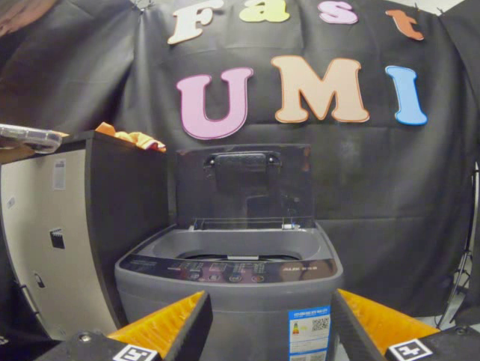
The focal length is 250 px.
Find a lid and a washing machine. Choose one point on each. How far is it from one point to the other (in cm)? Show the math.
Lid: pixel (244, 183), depth ≈ 58.5 cm
Washing machine: pixel (247, 250), depth ≈ 56.6 cm
Gap in the image plane ≈ 18.4 cm
Depth gap = 58.5 - 56.6 = 1.9 cm
Total distance = sqrt(gap in the image plane^2 + depth gap^2) = sqrt(18.4^2 + 1.9^2) = 18.5 cm
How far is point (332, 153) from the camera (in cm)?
81.6
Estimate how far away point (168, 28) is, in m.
0.84
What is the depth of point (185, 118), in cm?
82.0
